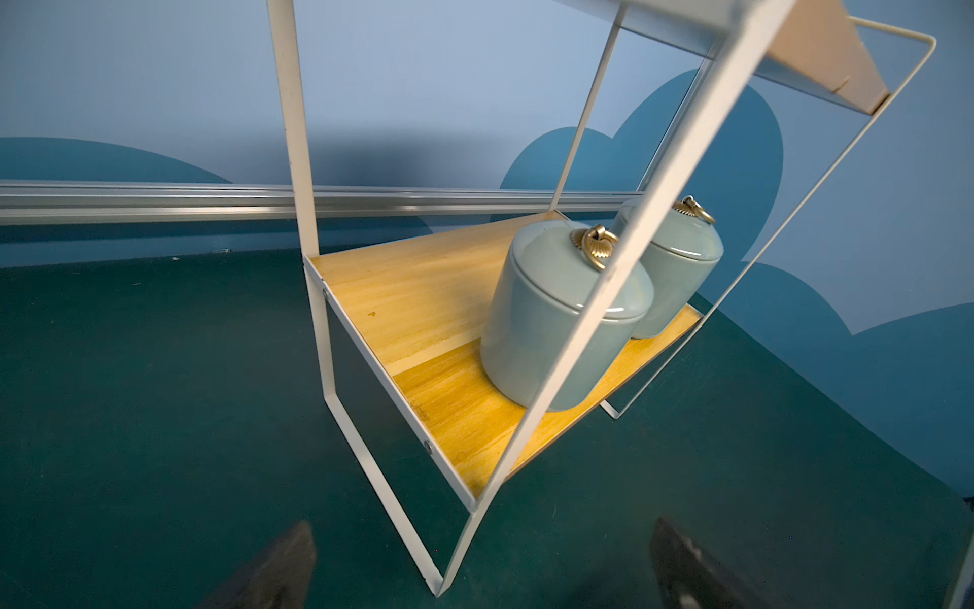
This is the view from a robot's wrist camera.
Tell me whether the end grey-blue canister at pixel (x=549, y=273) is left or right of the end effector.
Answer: Right.
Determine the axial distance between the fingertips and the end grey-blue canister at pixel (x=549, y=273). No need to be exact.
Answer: 8 cm.
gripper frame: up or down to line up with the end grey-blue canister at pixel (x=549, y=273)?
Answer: Up.
